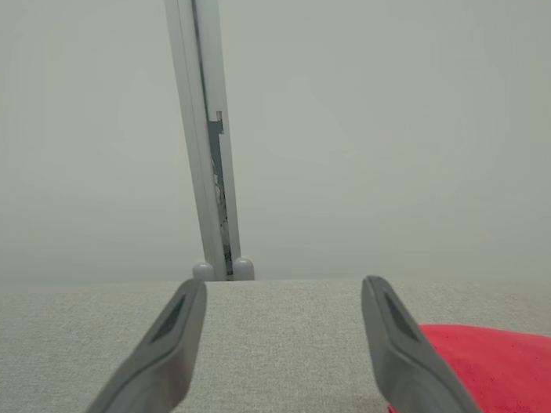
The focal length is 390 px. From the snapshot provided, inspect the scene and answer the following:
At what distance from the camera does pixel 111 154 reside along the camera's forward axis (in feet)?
2.084

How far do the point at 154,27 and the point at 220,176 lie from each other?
232mm

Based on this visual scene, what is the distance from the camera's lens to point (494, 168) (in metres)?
0.638

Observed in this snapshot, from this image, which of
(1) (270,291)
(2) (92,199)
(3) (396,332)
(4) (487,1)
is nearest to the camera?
(3) (396,332)

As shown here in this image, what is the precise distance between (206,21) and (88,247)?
1.390 feet

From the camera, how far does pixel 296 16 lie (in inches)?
22.64

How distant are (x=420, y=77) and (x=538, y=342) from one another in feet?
1.609

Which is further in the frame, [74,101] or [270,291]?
[74,101]

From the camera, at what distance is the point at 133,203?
2.171 ft

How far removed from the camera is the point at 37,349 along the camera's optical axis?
29.3 centimetres

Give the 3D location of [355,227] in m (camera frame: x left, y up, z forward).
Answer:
(-0.138, -0.037, 0.677)

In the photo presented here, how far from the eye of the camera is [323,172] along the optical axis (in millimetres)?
646

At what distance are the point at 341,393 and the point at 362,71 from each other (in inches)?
19.11

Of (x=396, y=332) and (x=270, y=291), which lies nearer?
(x=396, y=332)

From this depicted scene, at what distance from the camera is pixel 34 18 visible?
57.4 centimetres

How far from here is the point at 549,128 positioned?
615 millimetres

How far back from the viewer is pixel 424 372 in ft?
0.237

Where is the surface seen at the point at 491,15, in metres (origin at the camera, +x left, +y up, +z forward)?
(-0.303, 0.268, 0.568)

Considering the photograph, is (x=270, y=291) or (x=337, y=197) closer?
(x=270, y=291)

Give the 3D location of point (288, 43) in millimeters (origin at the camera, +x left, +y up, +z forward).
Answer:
(-18, 233, 586)

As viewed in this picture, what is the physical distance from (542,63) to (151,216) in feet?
2.147

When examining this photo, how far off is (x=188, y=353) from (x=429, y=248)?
67.3 centimetres

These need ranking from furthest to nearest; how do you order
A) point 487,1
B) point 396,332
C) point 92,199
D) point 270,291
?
point 92,199 > point 487,1 > point 270,291 > point 396,332
